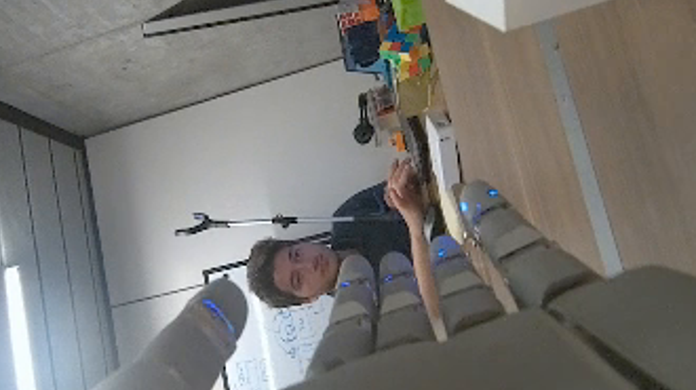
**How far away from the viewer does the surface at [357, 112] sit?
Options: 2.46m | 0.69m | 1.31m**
2.46m

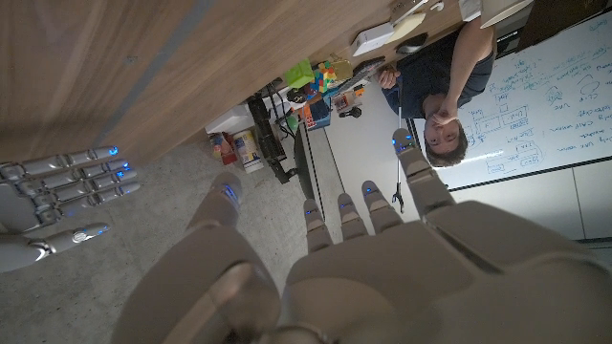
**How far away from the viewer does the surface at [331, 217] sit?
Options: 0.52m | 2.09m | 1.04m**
2.09m

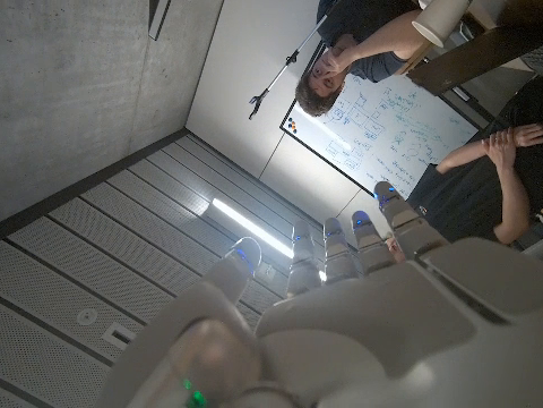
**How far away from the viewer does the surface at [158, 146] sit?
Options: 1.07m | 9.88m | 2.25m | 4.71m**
2.25m

